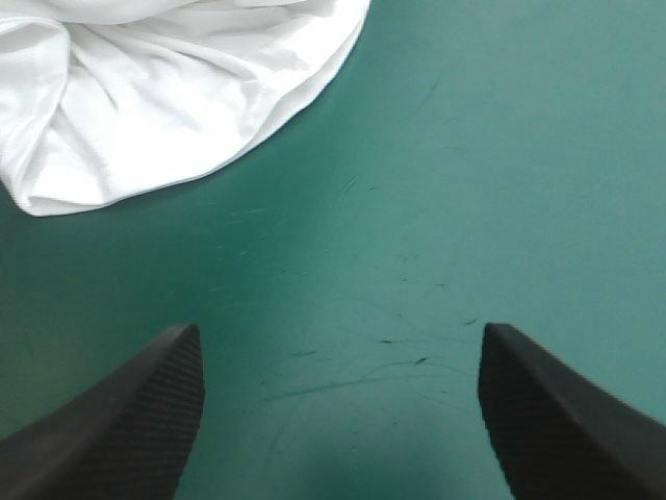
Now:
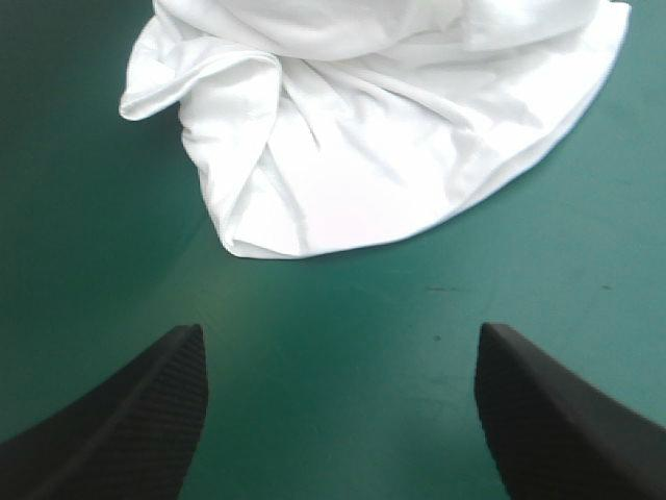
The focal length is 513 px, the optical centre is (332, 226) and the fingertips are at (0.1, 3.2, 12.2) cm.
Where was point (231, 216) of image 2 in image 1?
[25, 177]
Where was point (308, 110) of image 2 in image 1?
[102, 75]
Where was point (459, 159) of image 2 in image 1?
[247, 103]
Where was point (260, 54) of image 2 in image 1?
[43, 20]
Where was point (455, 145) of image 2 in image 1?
[243, 93]
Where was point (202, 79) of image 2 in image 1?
out of view
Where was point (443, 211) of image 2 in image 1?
[239, 147]
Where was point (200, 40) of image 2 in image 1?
out of view
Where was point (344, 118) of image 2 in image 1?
[139, 79]
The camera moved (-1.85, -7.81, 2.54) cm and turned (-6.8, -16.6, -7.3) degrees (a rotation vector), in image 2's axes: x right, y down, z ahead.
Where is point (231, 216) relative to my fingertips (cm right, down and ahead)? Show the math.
Same point in image 1: (25, 177)
Lens distortion: small
With the camera's turn undone = (25, 177) rotated by (6.8, 16.6, 7.3) degrees = (208, 97)
Disparity in y = 97 - 216 = -119 px
Pixels from centre = 97 - 226 = -129 px
Depth = (focal length × move down - pixels from centre × move ahead) / disparity = (513 × (-7.81) - (-129) × 2.54) / (-119) = (-4006.53 - (-327.66)) / (-119) = -3678.87 / (-119) = 30.9 cm
Right of the camera = (x - centre x) × depth / focal length = (231 - 332) × 30.9 / 513 = -6.1 cm
Down from the camera = (y - centre y) × depth / focal length = (216 - 226) × 30.9 / 513 = -0.6 cm
From the fingertips = (right, down, depth) - fingertips = (-6.1, -0.6, 30.9) - (0.1, 3.2, 12.2) = (-6.2, -3.8, 18.7) cm
Is that point where the fingertips would close? no
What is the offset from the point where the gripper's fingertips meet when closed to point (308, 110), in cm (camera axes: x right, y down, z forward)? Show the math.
Same point in image 1: (102, 75)
Lens distortion: small
With the camera's turn undone = (102, 75) rotated by (6.8, 16.6, 7.3) degrees = (281, 2)
Disparity in y = 2 - 110 = -108 px
Pixels from centre = 2 - 226 = -224 px
Depth = (focal length × move down - pixels from centre × move ahead) / disparity = (513 × (-7.81) - (-224) × 2.54) / (-108) = (-4006.53 - (-568.96)) / (-108) = -3437.57 / (-108) = 31.8 cm
Right of the camera = (x - centre x) × depth / focal length = (308 - 332) × 31.8 / 513 = -1.5 cm
Down from the camera = (y - centre y) × depth / focal length = (110 - 226) × 31.8 / 513 = -7.2 cm
From the fingertips = (right, down, depth) - fingertips = (-1.5, -7.2, 31.8) - (0.1, 3.2, 12.2) = (-1.6, -10.4, 19.6) cm
Is that point where the fingertips would close? no
